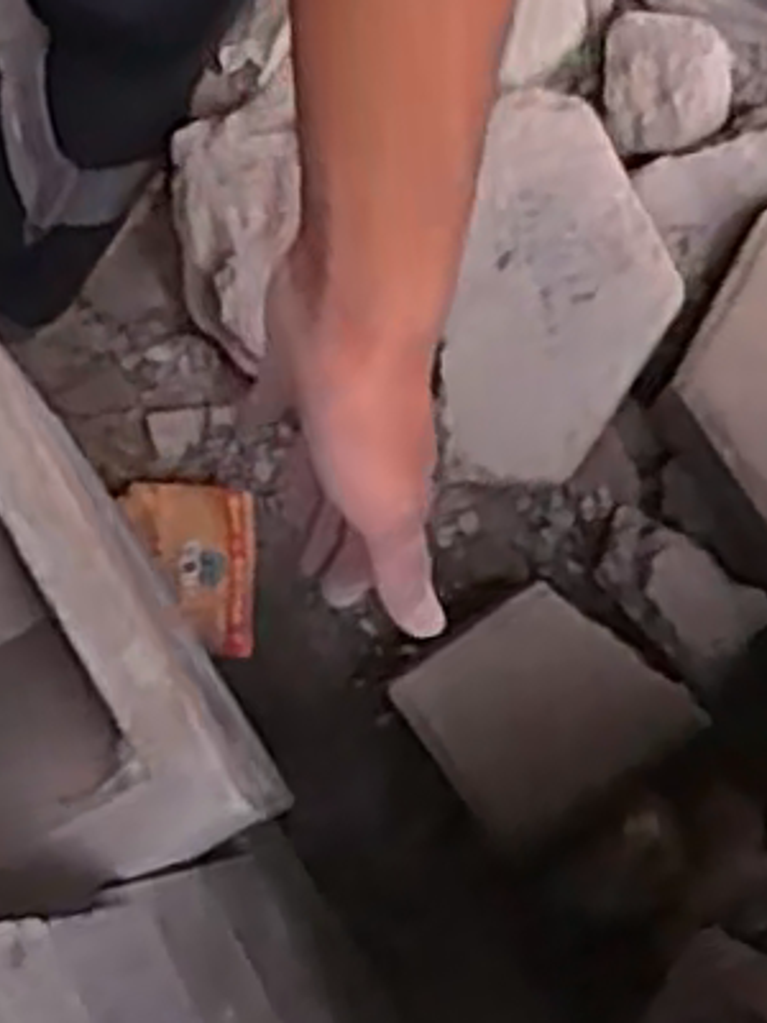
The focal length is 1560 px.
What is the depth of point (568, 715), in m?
0.74
